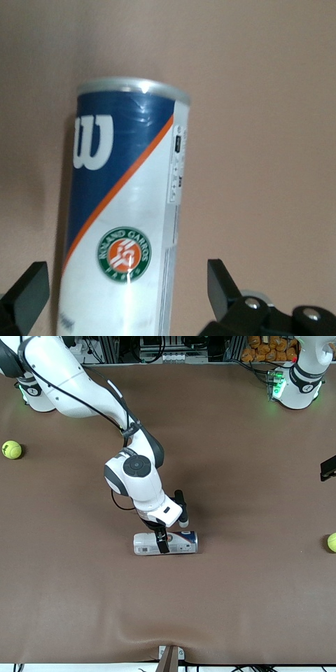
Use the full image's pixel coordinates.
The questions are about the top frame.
Right now, the can seen at (124, 196) is 5 cm from the gripper tips.
